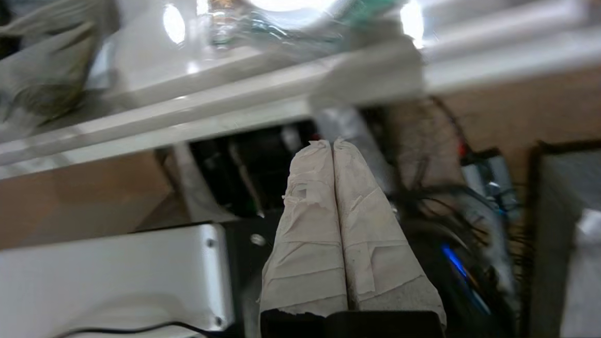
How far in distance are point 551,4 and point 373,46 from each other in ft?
0.473

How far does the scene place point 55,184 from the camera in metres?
1.336

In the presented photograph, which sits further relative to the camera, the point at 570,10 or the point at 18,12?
the point at 18,12

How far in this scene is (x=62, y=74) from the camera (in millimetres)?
497

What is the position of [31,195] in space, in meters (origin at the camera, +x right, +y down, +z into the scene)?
(-1.130, 0.109, 1.392)

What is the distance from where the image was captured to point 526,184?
0.868 metres

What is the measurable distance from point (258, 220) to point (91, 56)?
0.393 meters

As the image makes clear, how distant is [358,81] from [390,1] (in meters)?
0.113

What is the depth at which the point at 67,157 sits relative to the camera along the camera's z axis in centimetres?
39.6

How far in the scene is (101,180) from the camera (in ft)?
4.139

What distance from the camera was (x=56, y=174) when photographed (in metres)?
1.324

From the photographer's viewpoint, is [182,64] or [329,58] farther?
[182,64]

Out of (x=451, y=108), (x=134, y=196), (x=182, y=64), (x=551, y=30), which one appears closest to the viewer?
(x=551, y=30)

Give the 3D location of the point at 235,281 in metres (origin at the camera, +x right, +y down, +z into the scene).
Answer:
(-0.075, 0.130, 0.386)

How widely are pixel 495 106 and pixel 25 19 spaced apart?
36.49 inches

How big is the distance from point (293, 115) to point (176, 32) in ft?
0.978

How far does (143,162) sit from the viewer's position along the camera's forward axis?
118.5 centimetres

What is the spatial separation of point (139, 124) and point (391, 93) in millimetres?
290

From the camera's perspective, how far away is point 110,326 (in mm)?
292

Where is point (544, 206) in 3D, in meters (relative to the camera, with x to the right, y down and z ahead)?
(0.569, 0.088, 0.765)

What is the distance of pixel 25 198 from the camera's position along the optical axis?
1.410 metres

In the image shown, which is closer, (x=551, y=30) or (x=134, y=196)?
(x=551, y=30)

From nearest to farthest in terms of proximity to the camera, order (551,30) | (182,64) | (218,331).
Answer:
(551,30) → (218,331) → (182,64)
